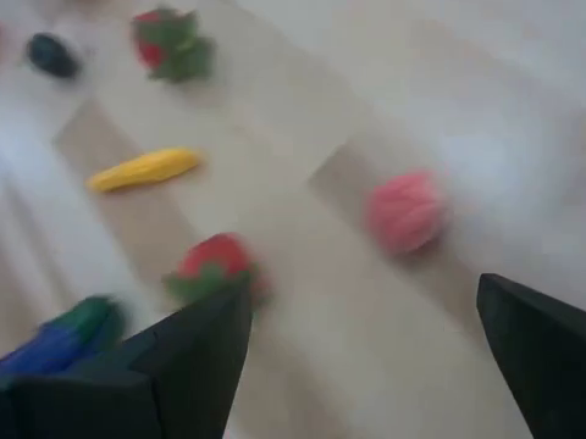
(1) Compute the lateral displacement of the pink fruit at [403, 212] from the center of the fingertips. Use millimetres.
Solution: 14 mm right
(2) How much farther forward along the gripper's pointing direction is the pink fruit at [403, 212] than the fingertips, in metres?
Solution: 0.030 m
